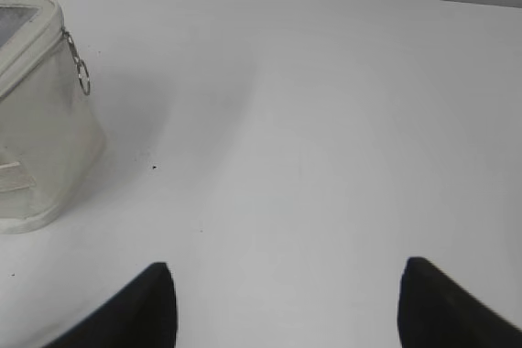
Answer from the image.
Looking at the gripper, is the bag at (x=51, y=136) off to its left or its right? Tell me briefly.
Left.
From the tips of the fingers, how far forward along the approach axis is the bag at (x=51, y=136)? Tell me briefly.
0.246 m forward.
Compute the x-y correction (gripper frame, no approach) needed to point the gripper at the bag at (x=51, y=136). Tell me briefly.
Move the gripper 0.180 m left and 0.025 m down.
